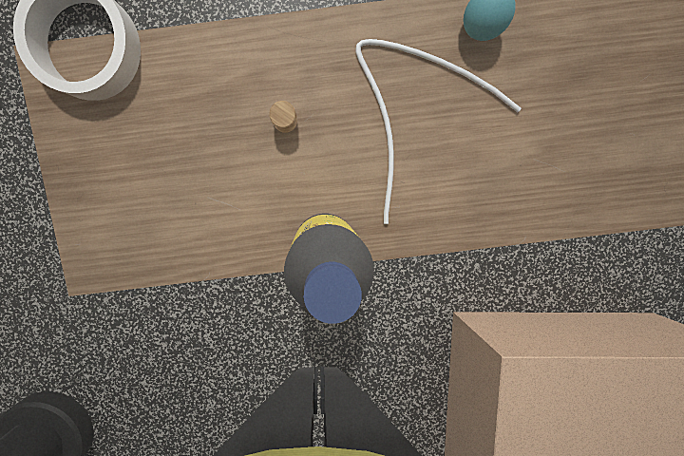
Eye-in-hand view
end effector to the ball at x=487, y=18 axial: 17.3cm
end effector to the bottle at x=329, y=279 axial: 5.2cm
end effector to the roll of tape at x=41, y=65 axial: 18.4cm
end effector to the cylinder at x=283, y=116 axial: 18.1cm
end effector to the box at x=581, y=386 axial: 12.6cm
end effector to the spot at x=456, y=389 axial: 19.7cm
